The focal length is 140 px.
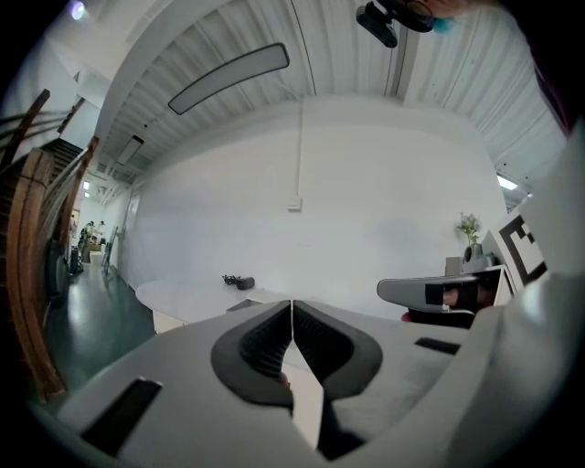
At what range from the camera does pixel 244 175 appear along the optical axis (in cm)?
105.7

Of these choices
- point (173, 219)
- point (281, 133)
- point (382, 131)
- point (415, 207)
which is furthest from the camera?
point (173, 219)

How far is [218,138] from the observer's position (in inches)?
50.86

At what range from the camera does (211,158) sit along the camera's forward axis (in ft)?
4.075

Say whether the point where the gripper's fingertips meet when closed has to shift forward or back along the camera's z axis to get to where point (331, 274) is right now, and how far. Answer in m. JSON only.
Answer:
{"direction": "forward", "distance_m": 0.650}

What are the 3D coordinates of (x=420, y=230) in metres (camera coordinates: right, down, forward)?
(0.771, -0.017, 0.661)

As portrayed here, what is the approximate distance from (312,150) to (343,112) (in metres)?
0.519

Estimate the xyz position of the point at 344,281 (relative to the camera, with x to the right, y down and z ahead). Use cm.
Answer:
(29.4, 27.6, 73.4)

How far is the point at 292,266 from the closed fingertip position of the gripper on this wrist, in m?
0.734

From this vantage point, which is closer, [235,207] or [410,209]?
[410,209]

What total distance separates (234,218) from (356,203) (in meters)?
0.868

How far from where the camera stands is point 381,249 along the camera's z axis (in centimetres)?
71.0

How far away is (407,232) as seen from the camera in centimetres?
68.3

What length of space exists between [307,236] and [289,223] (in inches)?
5.75

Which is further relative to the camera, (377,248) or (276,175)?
(276,175)

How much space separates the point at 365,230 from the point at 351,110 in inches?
42.91

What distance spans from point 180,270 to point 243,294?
2.554 feet

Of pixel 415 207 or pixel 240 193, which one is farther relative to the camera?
pixel 240 193

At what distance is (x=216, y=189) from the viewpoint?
1123 mm

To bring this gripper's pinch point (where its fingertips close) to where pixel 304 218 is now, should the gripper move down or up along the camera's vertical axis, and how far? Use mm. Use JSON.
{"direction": "up", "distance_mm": 152}

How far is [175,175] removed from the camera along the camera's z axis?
141.4 centimetres

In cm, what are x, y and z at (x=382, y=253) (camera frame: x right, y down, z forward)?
(51.5, 11.5, 70.5)

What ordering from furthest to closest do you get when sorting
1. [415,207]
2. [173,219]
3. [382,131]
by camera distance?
[173,219]
[382,131]
[415,207]

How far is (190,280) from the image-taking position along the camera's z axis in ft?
3.413

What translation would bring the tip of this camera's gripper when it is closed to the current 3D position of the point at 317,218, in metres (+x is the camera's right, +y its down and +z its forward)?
(0.147, -0.150, 0.729)

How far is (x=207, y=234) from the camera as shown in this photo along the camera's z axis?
1062mm

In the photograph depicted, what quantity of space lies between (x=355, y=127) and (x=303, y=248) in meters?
1.025
